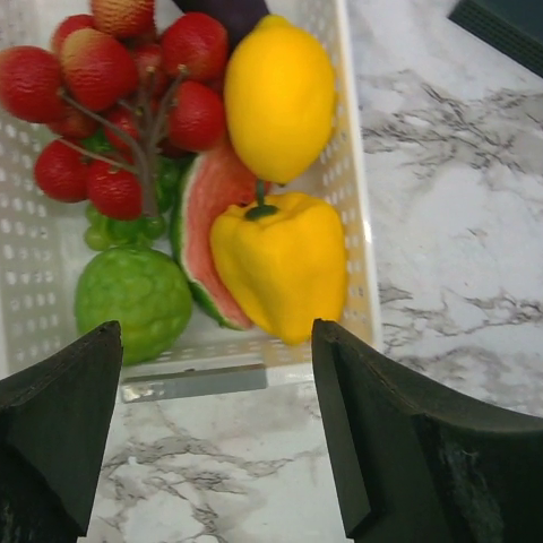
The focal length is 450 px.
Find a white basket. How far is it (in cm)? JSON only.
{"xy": [36, 253], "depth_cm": 27.9}
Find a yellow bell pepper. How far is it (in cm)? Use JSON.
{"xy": [278, 248], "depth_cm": 24.4}
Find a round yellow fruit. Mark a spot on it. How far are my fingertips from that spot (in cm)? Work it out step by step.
Where the fingertips would meet: pixel (217, 333), depth ≈ 14.9 cm
Round yellow fruit: pixel (281, 74), depth ≈ 23.8 cm
Ahead = object depth - fingertip depth = 23.8 - 14.9 = 8.9 cm
Right of the fingertips ≈ 3.0 cm
Down from the fingertips ≈ -12.8 cm
Distance = √(ahead² + right² + down²) = √(8.9² + 3.0² + (-12.8)²) = 15.9 cm
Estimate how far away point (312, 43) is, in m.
0.243
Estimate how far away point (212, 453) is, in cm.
32.2
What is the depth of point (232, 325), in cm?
30.3
